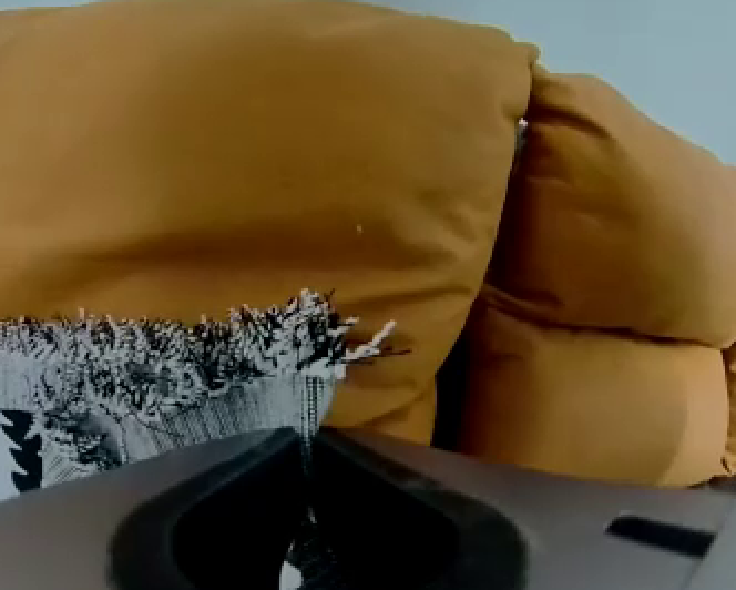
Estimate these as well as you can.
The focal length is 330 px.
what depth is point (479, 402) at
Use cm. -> 24.1 cm.
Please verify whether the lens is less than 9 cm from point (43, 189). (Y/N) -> N
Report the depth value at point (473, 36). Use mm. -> It's 159 mm away.
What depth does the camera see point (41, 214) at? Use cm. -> Its depth is about 11.4 cm.
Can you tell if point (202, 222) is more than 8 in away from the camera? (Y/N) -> N
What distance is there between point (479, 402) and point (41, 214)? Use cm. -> I'd say 29.5 cm.
